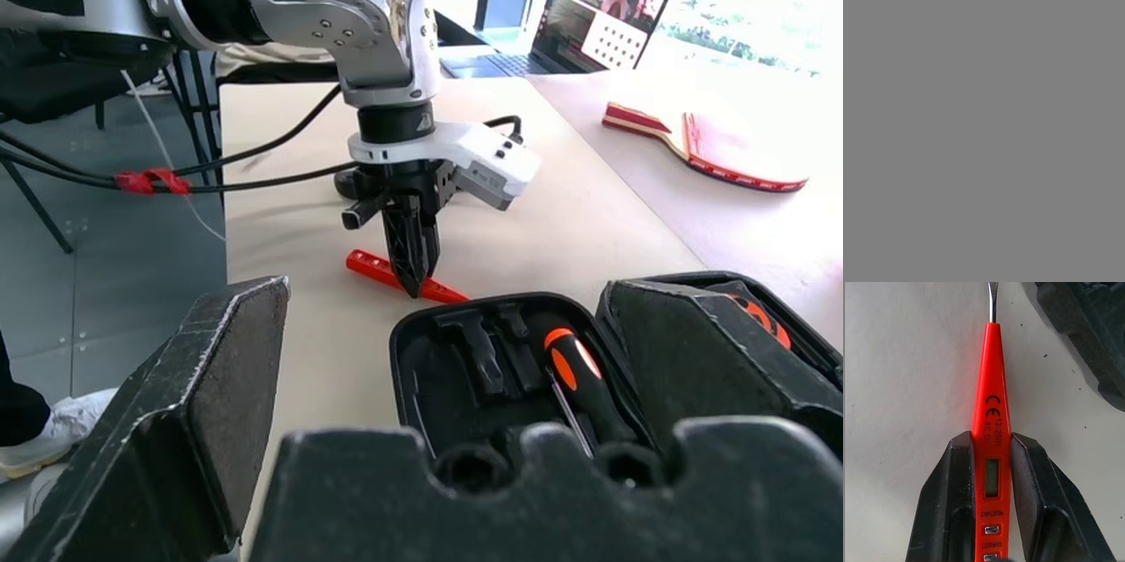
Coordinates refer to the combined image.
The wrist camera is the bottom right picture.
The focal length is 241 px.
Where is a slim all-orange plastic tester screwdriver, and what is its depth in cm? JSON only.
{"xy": [991, 432], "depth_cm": 9.2}
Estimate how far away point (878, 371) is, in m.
0.092
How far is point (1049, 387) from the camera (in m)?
0.099
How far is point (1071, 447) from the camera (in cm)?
10.7
